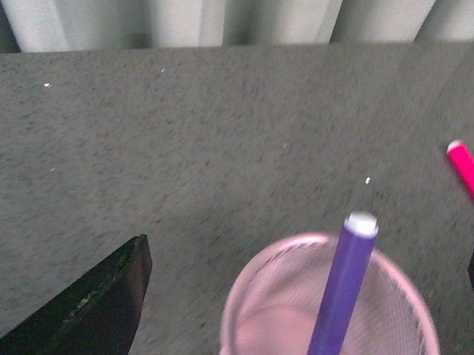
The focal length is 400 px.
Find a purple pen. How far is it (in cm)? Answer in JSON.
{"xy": [356, 242], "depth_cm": 16.3}
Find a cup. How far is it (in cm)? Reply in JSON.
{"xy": [267, 343], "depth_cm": 23.9}
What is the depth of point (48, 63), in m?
0.367
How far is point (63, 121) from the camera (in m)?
0.326
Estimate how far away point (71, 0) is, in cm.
34.4
